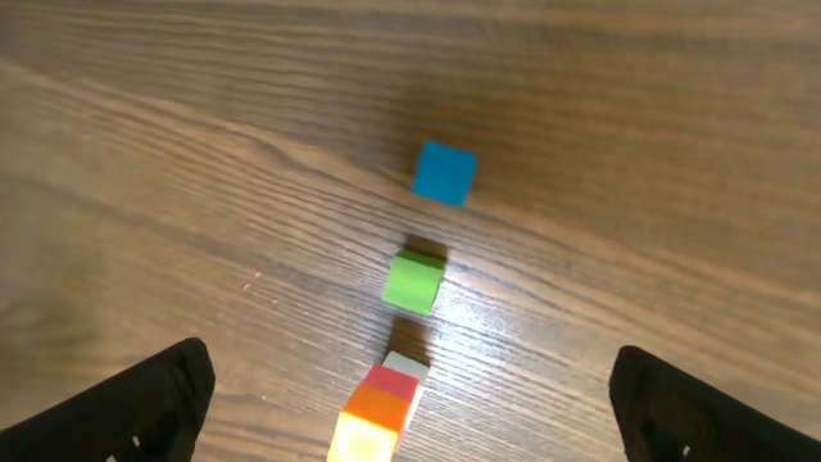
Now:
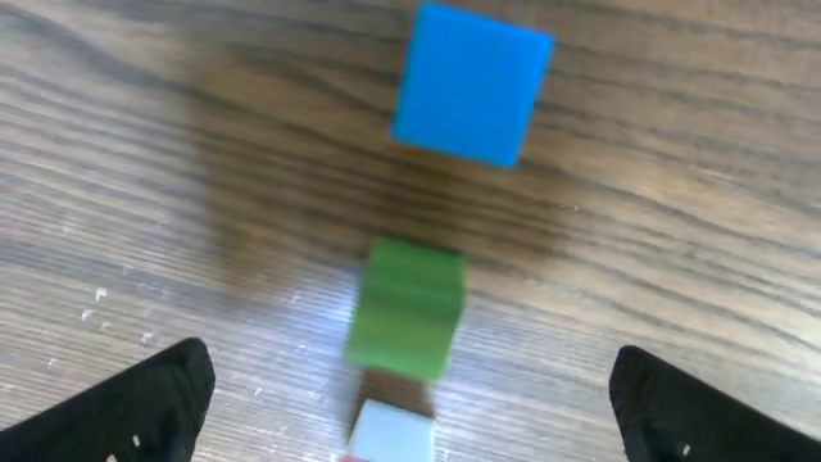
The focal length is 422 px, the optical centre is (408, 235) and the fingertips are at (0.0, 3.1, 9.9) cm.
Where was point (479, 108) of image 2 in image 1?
[446, 183]
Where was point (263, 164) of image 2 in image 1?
[351, 209]
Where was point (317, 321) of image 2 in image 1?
[367, 297]
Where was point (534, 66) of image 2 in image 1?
[468, 166]
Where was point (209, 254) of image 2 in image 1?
[319, 256]
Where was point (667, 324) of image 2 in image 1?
[561, 308]
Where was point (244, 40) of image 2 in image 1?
[352, 153]
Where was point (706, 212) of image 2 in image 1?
[572, 244]
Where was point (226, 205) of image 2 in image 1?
[330, 229]
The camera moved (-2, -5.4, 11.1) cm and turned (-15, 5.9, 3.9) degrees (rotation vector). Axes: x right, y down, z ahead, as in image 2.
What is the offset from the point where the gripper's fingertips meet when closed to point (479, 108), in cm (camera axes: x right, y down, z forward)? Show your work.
In image 1: (446, 183)
Lens distortion: small
Corrected for the turn = (446, 183) rotated by (15, -5.9, -3.9) degrees = (396, 64)
Shift in x = 396 - 479 = -83 px
Pixels from centre = 396 - 408 = -12 px
Depth = (focal length × move right - pixels from centre × move ahead) / shift = (422 × (-2) - (-12) × 11.1) / (-83) = (-844 - (-133.2)) / (-83) = -710.8 / (-83) = 8.6 cm
Right of the camera = (x - centre x) × depth / focal length = (479 - 408) × 8.6 / 422 = 1.4 cm
Down from the camera = (y - centre y) × depth / focal length = (108 - 235) × 8.6 / 422 = -2.6 cm
Offset = (right, down, depth) - fingertips = (1.4, -2.6, 8.6) - (0.0, 3.1, 9.9) = (1.4, -5.7, -1.3) cm
Between the fingers? no
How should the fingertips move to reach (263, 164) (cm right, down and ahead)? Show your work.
In image 1: (351, 209)
Lens distortion: small
Corrected for the turn = (351, 209) rotated by (15, -5.9, -3.9) degrees = (296, 98)
Shift in y = 98 - 164 = -66 px
Pixels from centre = 98 - 235 = -137 px
Depth = (focal length × move down - pixels from centre × move ahead) / shift = (422 × (-5.4) - (-137) × 11.1) / (-66) = (-2278.8 - (-1520.7)) / (-66) = -758.1 / (-66) = 11.5 cm
Right of the camera = (x - centre x) × depth / focal length = (263 - 408) × 11.5 / 422 = -4.0 cm
Down from the camera = (y - centre y) × depth / focal length = (164 - 235) × 11.5 / 422 = -1.9 cm
Offset = (right, down, depth) - fingertips = (-4.0, -1.9, 11.5) - (0.0, 3.1, 9.9) = (-4.0, -5.0, 1.6) cm
Between the fingers? no
